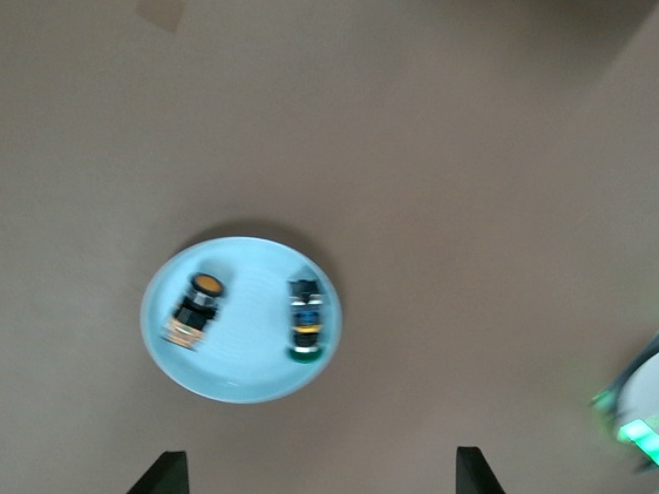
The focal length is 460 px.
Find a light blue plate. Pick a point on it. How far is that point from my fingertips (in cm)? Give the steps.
Where the fingertips would meet: pixel (325, 458), depth: about 16.4 cm
Light blue plate: pixel (239, 364), depth: about 47.9 cm
Forward = object depth - fingertip depth = 47.9 - 16.4 = 31.5 cm
Right of the fingertips: about -11.1 cm
Down from the fingertips: about 2.0 cm
Distance = sqrt(forward^2 + right^2 + down^2) = sqrt(31.5^2 + (-11.1)^2 + 2.0^2) = 33.5 cm
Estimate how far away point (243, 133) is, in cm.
38.3
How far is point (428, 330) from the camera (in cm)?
50.2
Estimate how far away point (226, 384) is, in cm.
48.4
